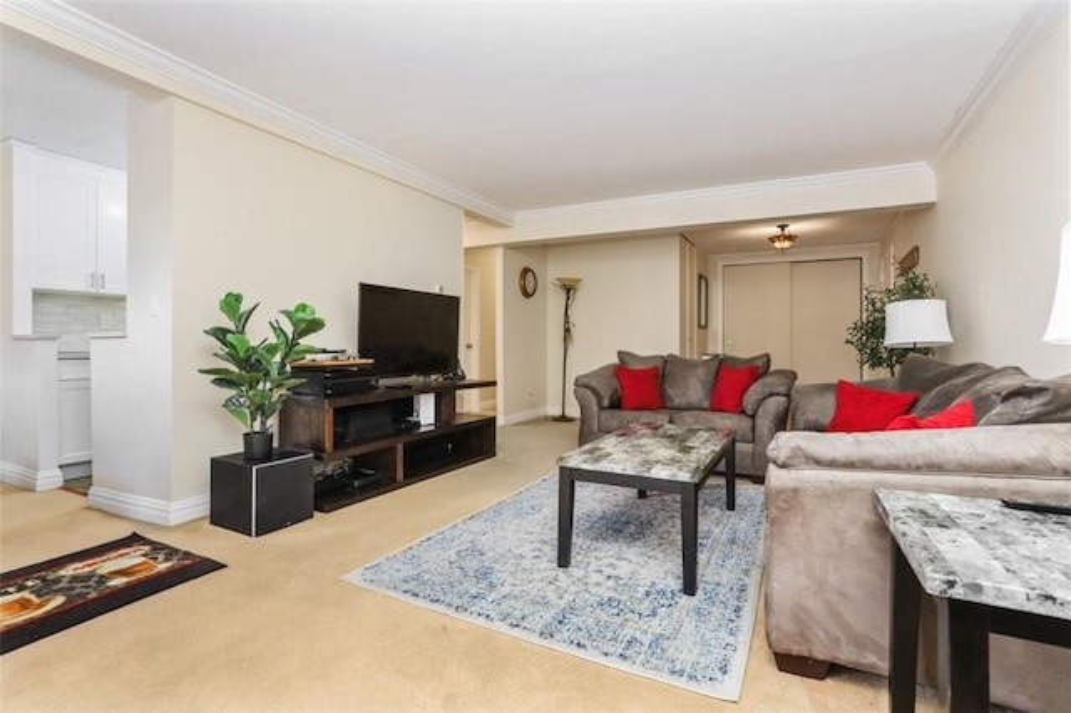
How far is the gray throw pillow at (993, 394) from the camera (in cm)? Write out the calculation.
Opposite edges: (976, 423), (1031, 376)
Real span ≈ 26.3 cm
Apparent span = √((1031 - 976)² + (423 - 376)²) = 72 px
Focal length ≈ 540 px
Distance = focal length · real span / apparent span = 540 · 26.3 / 72 = 197.2 cm
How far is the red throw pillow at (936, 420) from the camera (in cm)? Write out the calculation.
Opposite edges: (887, 425), (975, 416)
Real span ≈ 30.3 cm
Apparent span = √((975 - 887)² + (425 - 416)²) = 88 px
Distance = focal length · real span / apparent span = 540 · 30.3 / 88 = 185.9 cm
